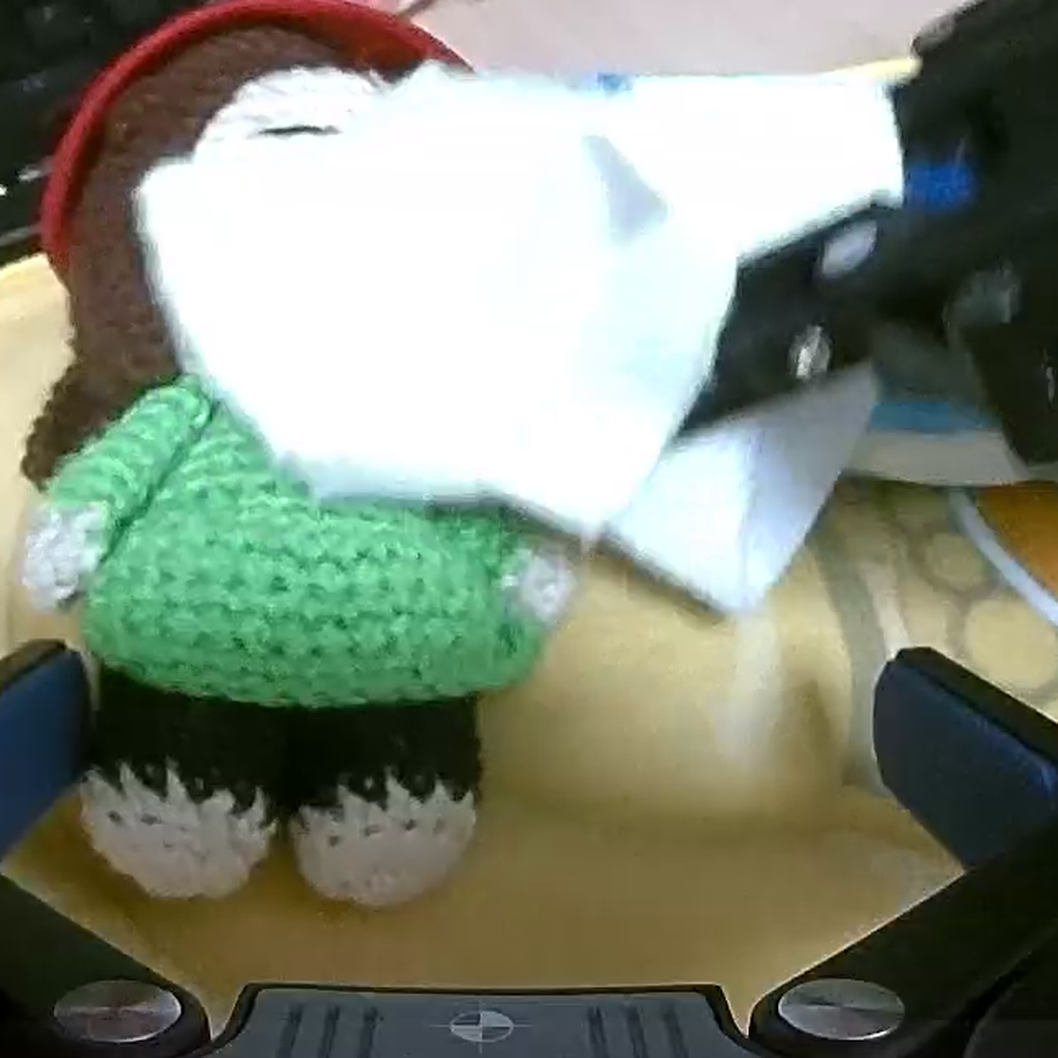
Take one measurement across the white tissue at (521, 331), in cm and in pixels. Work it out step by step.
Real span ≈ 5.4 cm
Opposite edges: (521, 74), (522, 513)
Span in the image = √((522 − 521)² + (513 − 74)²) = 439 px
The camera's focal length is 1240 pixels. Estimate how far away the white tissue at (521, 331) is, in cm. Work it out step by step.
Depth = focal length × real span ÷ span in the image = 1240 × 5.4 ÷ 439 = 15.3 cm
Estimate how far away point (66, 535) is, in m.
0.142
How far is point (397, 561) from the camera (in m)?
0.140
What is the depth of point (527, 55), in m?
0.322
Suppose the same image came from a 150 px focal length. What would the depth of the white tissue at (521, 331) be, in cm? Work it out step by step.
Depth = focal length × real span ÷ span in the image = 150 × 5.4 ÷ 439 = 1.8 cm
